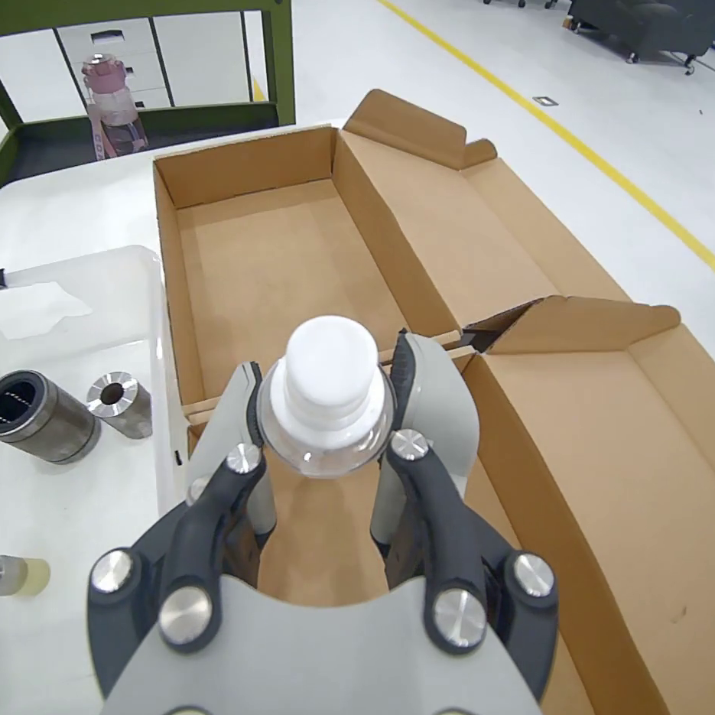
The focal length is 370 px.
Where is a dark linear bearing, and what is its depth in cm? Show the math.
Location: (37, 417)
Opposite edges: (24, 452), (55, 384)
Apparent size = √((55 - 24)² + (452 - 384)²) = 75 px
Physical size ≈ 5.3 cm
Depth = focal length · physical size / apparent size = 370 · 5.3 / 75 = 26.1 cm
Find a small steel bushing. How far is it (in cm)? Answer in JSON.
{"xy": [120, 404], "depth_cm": 26.6}
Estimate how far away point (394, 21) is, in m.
2.53
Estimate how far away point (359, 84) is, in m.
1.95
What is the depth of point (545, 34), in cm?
259.9
